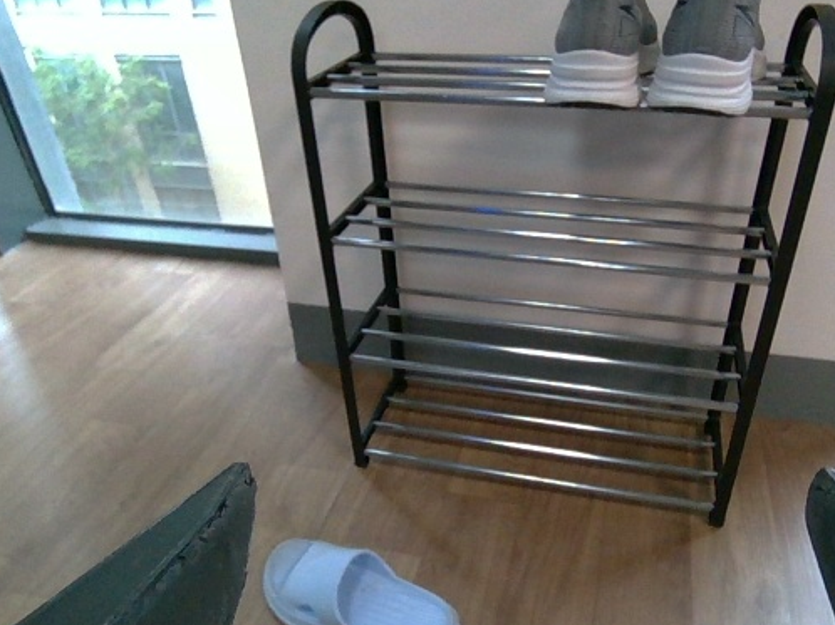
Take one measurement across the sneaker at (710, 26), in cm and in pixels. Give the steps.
Actual size ~ 7.7 cm
Edges: (669, 21), (762, 34)
Apparent size = sqrt((762 - 669)**2 + (34 - 21)**2) = 94 px
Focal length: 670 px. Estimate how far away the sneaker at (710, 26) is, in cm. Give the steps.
Distance from the camera = focal length * actual size / apparent size = 670 * 7.7 / 94 = 54.9 cm
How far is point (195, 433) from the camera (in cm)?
103.2
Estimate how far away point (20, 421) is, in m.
1.065
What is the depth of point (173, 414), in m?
1.073
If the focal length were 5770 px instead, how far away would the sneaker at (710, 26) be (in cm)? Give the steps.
Distance from the camera = focal length * actual size / apparent size = 5770 * 7.7 / 94 = 472.6 cm
